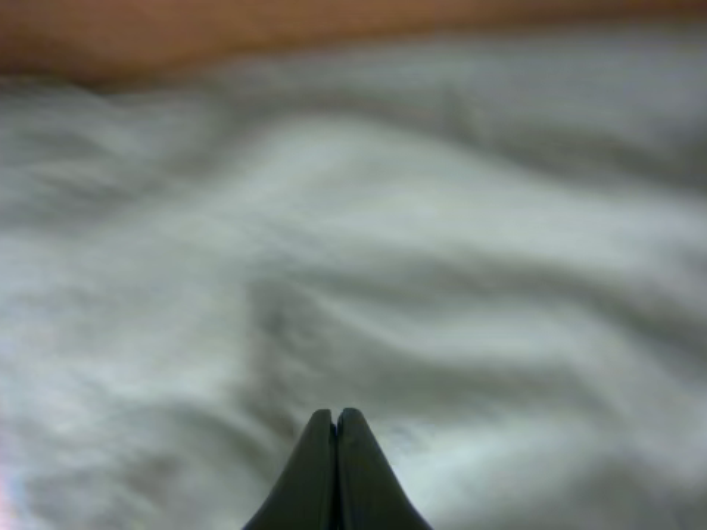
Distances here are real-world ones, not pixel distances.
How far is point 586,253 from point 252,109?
16.2 centimetres

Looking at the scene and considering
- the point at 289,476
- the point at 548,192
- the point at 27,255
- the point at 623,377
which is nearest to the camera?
the point at 289,476

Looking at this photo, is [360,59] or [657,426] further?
[657,426]

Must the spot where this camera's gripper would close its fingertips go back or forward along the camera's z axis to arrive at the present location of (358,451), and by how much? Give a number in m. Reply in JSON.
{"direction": "back", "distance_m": 0.021}

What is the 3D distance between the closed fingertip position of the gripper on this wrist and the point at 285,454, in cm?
14.1

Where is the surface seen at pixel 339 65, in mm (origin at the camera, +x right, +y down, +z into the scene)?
(-6, -81, 194)

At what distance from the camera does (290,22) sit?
0.620 feet

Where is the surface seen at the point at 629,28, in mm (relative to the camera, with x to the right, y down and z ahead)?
(118, -101, 206)

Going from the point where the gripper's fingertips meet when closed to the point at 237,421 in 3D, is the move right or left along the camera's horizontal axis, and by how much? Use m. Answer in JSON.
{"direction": "left", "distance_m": 0.050}

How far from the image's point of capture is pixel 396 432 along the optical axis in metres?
0.23

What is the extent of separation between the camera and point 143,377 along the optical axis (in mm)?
207

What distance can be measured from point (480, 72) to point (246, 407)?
0.584ft

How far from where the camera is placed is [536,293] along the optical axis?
0.22 meters

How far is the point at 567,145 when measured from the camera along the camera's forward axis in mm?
212

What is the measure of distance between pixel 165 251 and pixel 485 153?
0.14 metres

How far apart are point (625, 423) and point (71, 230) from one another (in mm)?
274

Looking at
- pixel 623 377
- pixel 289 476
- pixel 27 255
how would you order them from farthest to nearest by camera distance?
pixel 623 377 > pixel 27 255 > pixel 289 476

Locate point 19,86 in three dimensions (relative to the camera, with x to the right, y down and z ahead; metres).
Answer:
(-0.129, -0.069, 0.181)

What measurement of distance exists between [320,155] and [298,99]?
0.95 inches

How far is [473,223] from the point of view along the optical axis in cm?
21.4

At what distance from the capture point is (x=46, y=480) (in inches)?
8.27

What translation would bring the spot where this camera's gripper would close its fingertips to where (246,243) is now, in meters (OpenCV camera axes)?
(-0.042, -0.043, 0.107)

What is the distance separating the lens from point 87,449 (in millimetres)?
210

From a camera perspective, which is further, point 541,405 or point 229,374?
point 541,405

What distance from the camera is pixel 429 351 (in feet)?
0.73

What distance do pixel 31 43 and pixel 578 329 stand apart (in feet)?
0.86
